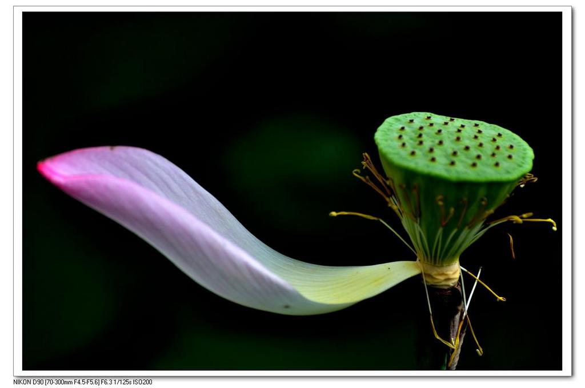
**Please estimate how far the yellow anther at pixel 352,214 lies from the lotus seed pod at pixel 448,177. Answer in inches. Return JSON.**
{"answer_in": 1.7}

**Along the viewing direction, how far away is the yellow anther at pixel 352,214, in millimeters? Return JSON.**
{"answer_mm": 333}

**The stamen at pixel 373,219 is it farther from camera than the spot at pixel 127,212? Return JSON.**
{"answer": true}

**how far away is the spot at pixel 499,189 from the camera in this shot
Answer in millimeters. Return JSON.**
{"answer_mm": 306}

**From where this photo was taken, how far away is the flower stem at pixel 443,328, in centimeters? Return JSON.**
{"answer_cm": 32.8}

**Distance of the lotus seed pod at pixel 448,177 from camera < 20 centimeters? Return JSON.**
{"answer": false}

